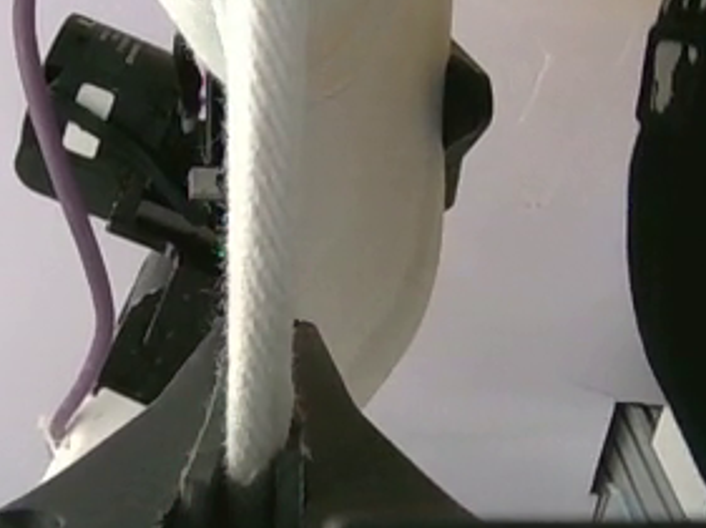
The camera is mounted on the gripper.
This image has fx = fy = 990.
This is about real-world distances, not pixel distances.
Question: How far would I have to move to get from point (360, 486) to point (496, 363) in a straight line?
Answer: 76 cm

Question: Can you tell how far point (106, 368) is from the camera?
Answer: 42 cm

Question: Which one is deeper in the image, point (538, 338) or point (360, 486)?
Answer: Point (538, 338)

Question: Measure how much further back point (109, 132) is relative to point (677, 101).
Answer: 21 cm

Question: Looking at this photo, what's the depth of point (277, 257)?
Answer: 9 cm

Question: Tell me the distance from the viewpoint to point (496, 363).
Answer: 83 cm

